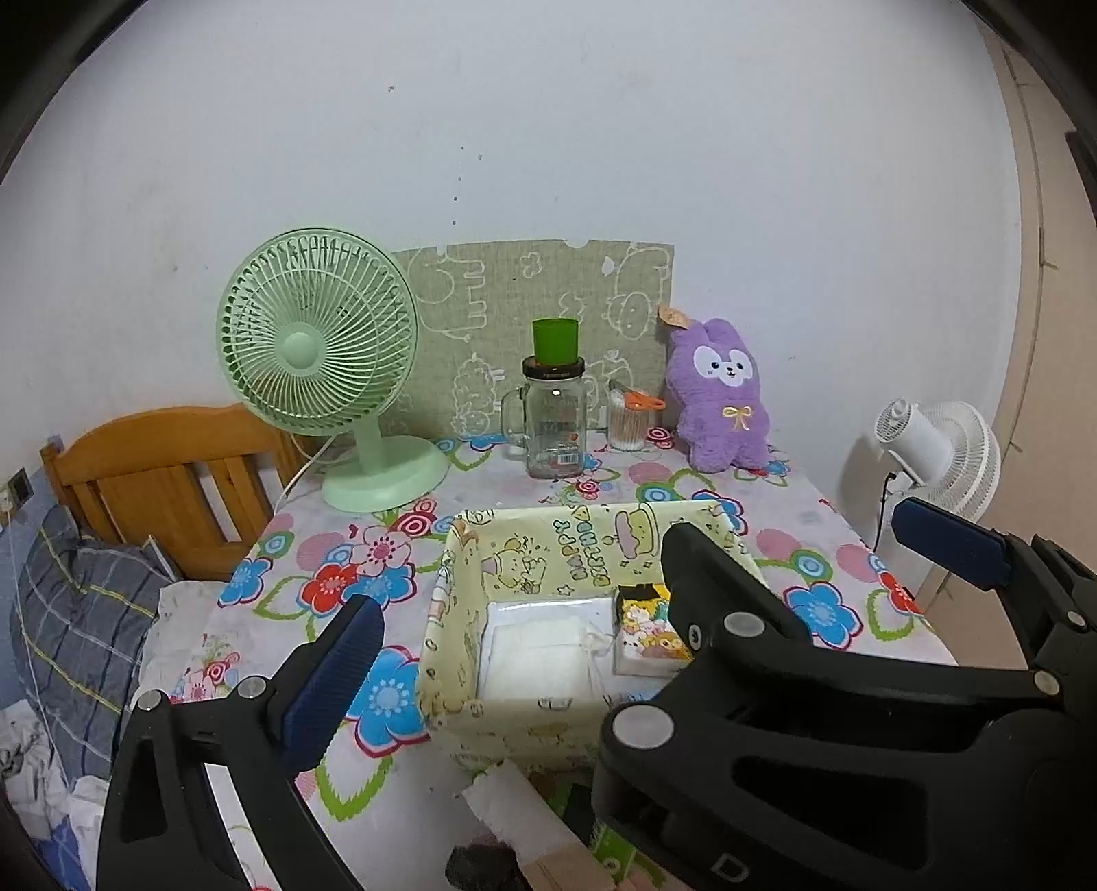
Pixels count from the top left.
the green lid est. width:
5.0 cm
the green lid at 554,335 distance from the green desk fan at 317,326:
24.8 cm
the green desk fan depth from viewpoint:
31.3 cm
